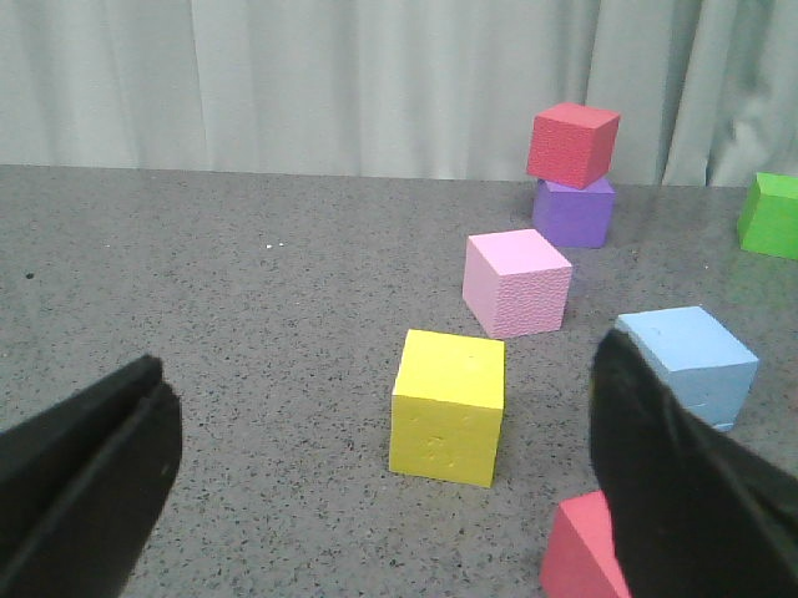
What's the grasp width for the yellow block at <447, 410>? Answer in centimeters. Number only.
5.8
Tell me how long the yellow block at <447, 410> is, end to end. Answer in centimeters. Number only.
8.3
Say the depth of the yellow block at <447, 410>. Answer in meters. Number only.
0.328
